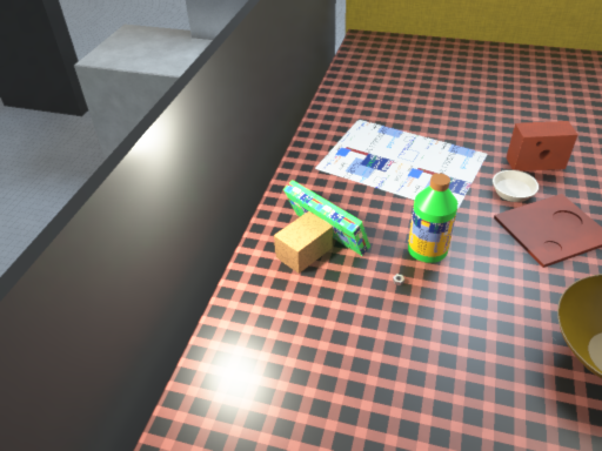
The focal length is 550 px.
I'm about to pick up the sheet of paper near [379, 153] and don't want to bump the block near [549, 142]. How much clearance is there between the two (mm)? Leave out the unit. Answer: 38
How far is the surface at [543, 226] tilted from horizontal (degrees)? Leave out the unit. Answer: 0
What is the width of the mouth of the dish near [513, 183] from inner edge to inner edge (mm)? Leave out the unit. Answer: 78
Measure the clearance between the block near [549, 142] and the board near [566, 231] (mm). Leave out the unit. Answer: 83
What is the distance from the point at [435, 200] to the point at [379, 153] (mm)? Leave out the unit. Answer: 334
